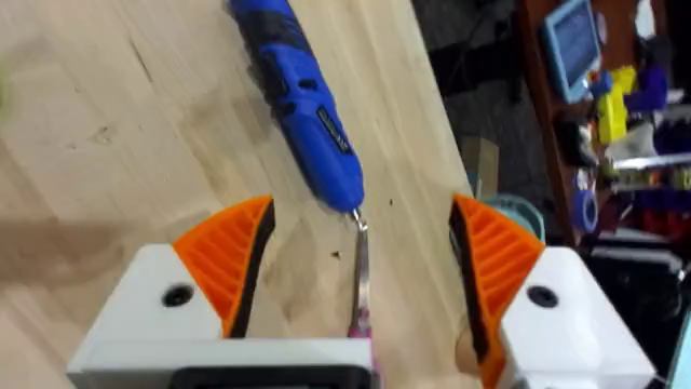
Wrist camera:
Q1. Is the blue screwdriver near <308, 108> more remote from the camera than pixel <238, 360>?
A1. Yes.

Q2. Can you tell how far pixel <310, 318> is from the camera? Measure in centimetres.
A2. 26 centimetres.

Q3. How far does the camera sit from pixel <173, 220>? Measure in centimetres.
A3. 18 centimetres.

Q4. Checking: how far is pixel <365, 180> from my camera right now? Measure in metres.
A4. 0.25 metres.

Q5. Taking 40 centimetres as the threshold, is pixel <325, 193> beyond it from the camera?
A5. No.

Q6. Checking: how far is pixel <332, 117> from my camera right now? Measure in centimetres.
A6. 20 centimetres.

